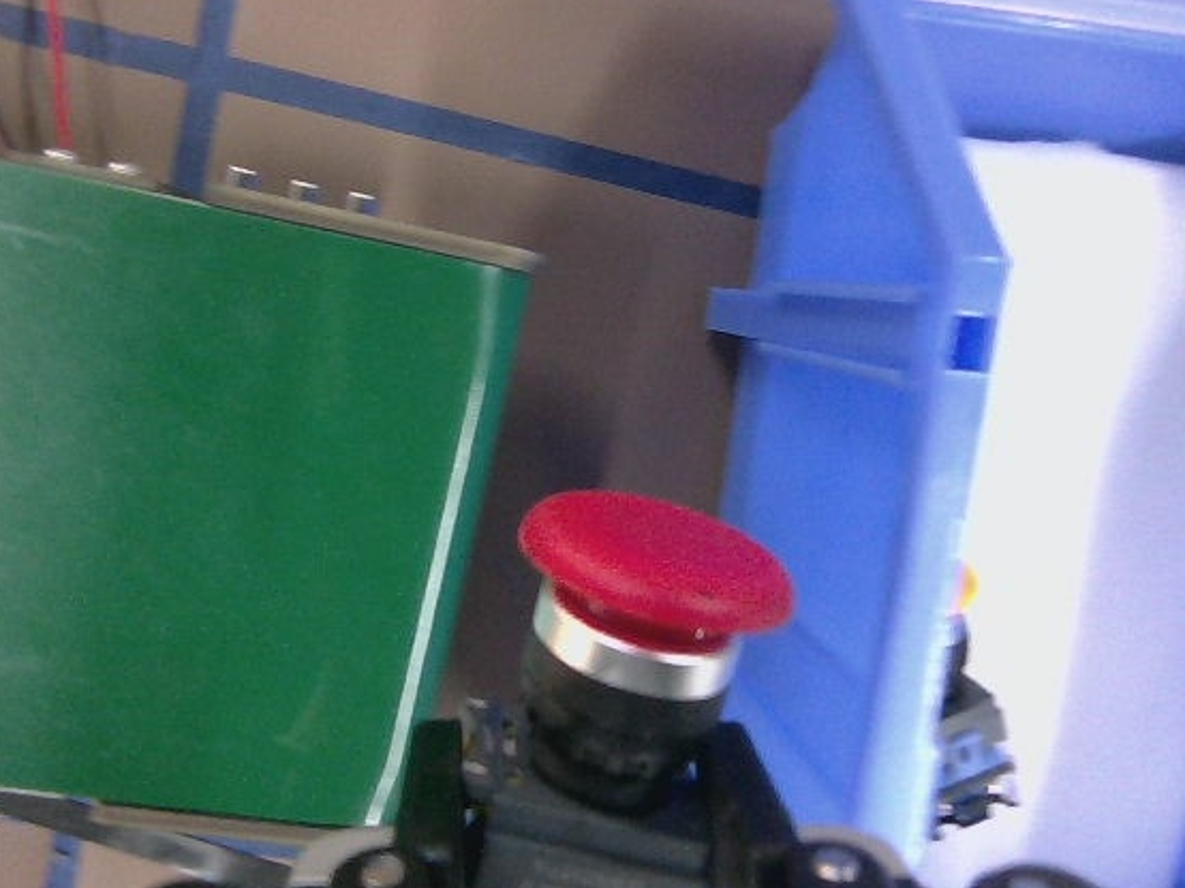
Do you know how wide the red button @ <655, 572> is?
40 mm
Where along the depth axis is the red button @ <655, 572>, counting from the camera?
141 mm
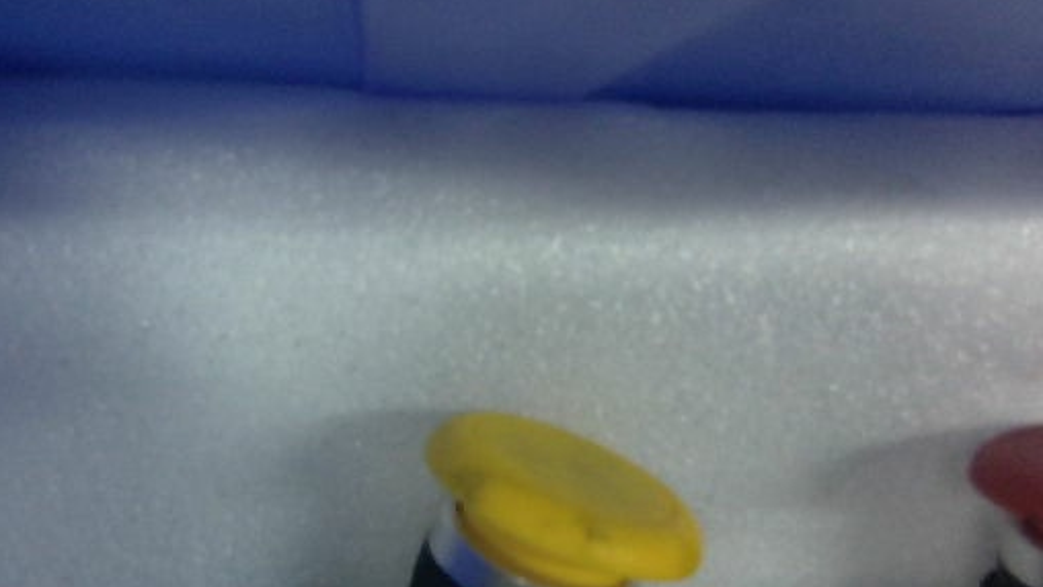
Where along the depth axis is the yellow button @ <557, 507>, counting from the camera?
128 mm
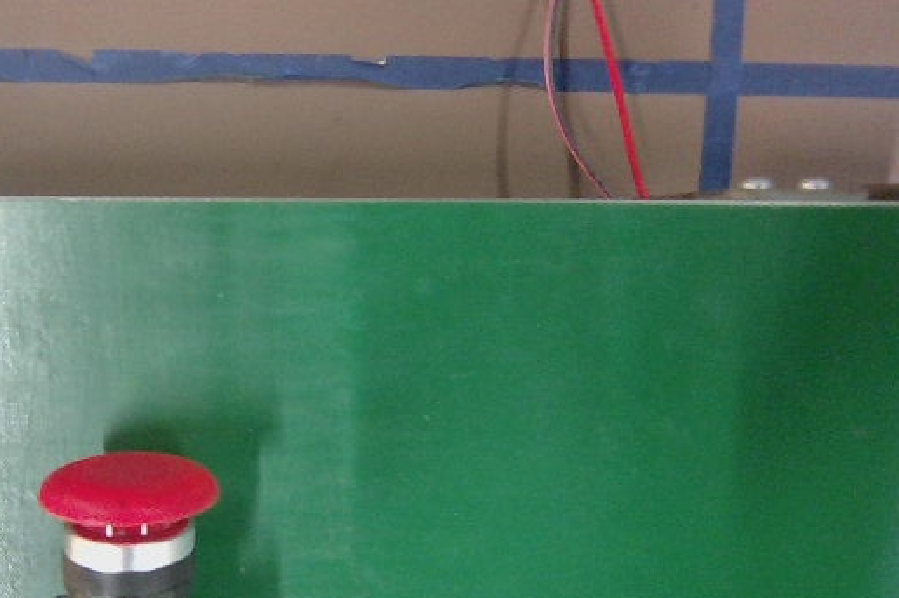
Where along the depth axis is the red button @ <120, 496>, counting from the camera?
174 mm
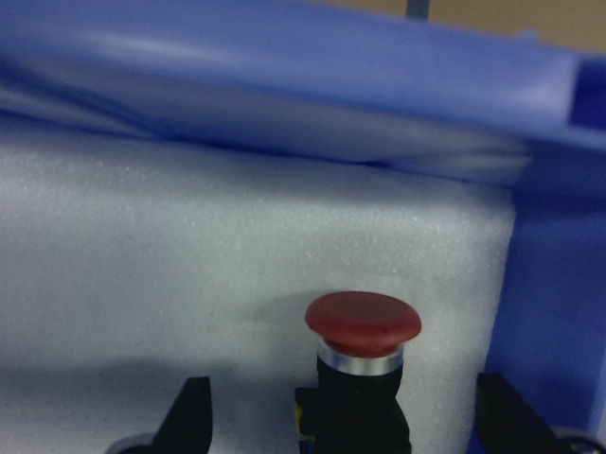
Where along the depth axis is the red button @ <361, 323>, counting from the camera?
140 mm
